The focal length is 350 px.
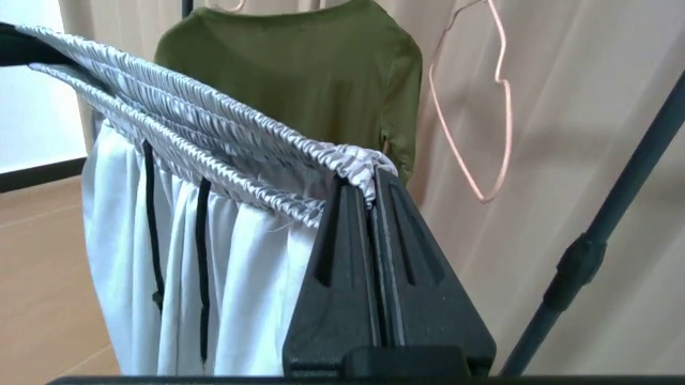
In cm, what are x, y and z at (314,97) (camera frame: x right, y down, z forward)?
(-4.5, -15.9, 56.9)

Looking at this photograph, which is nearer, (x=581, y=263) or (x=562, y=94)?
(x=581, y=263)

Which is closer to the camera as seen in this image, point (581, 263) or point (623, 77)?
point (581, 263)

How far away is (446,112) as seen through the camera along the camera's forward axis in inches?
25.17

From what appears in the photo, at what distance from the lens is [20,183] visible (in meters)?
1.541

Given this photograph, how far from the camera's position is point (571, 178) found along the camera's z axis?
1.901ft

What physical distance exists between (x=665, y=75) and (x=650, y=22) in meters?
0.074

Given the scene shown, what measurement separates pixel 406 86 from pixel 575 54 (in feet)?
0.822

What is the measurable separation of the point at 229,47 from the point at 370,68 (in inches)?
8.80

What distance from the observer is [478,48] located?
567 millimetres

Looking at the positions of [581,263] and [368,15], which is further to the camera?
[368,15]

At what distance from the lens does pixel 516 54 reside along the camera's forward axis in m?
0.544

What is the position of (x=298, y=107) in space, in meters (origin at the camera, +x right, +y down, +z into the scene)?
(-0.072, -0.144, 0.570)

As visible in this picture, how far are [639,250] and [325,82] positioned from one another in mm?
596

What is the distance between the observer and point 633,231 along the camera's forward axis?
569 mm

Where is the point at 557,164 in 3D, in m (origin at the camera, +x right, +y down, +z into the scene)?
(0.365, -0.052, 0.582)

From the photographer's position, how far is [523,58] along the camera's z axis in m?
0.542

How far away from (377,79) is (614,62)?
13.51 inches

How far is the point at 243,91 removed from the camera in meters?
0.535

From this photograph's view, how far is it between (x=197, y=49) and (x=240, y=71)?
2.54 inches

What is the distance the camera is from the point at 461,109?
2.043 ft
